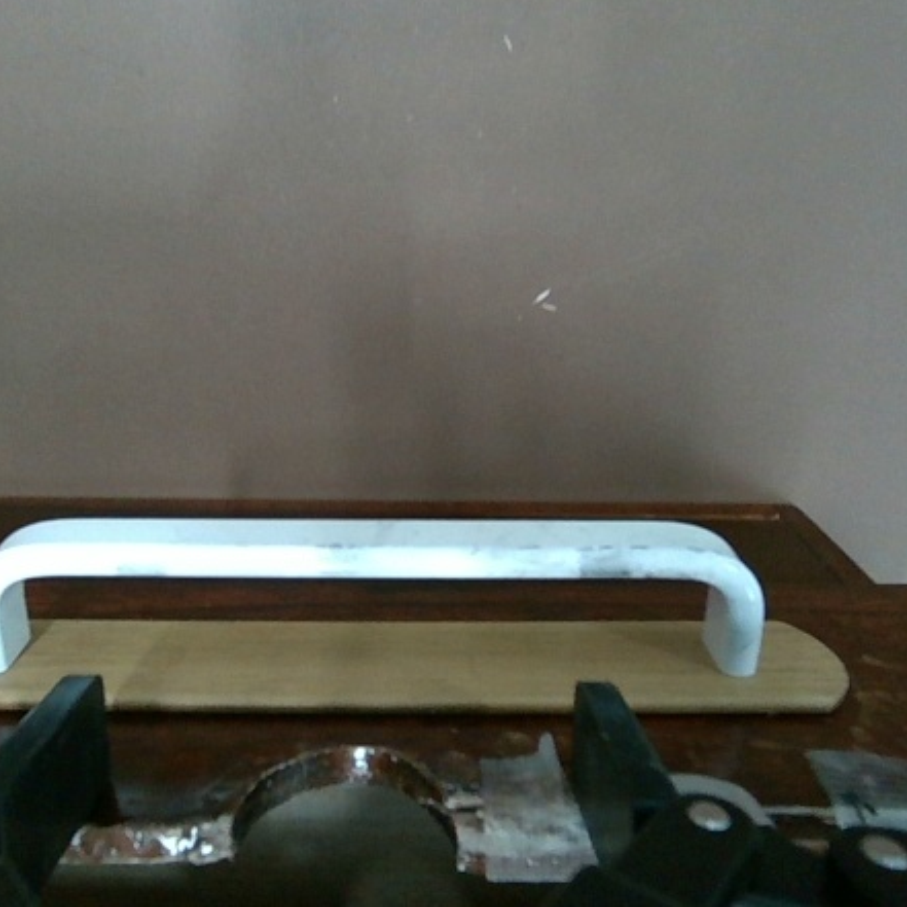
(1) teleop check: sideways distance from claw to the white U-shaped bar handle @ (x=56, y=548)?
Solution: Left: 57 millimetres.
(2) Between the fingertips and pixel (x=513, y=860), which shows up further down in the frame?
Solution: Pixel (x=513, y=860).
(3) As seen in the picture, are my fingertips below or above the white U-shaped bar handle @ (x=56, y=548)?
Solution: Below.
